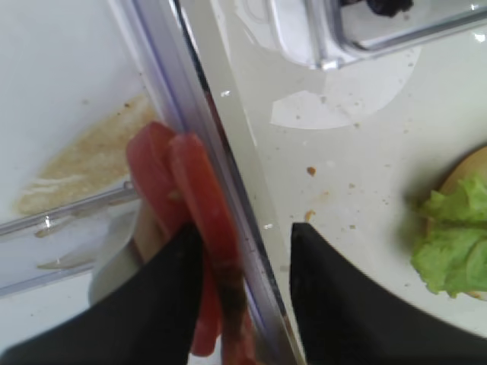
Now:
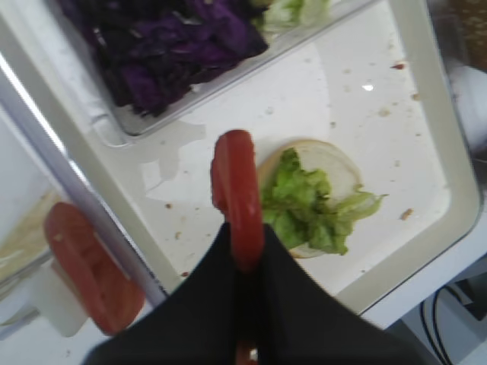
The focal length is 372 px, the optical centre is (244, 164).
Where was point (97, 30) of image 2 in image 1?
out of view
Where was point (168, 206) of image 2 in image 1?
[310, 171]
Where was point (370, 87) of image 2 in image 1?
out of view
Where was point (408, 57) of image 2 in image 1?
out of view
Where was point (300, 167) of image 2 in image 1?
out of view
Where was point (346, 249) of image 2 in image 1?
out of view
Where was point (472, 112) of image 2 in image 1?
out of view
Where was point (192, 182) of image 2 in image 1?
[362, 144]
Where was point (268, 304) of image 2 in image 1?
on the gripper
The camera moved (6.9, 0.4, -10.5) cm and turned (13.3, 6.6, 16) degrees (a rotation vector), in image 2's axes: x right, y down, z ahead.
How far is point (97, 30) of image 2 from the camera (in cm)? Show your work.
Same point in image 1: out of view, so can't triangulate
Depth ~ 20.2 cm
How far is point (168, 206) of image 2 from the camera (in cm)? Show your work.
Same point in image 1: (310, 171)
Lens distortion: small
Corrected for the turn = (310, 171) rotated by (-13.3, -6.6, -16) degrees = (280, 245)
Shift in x = 280 - 168 = 112 px
Pixels from centre = 280 - 244 = 36 px
Depth = (focal length * move right - pixels from centre * move ahead) / shift = (372 * 6.9 - 36 * (-10.5)) / 112 = (2566.8 - (-378)) / 112 = 2944.8 / 112 = 26.3 cm
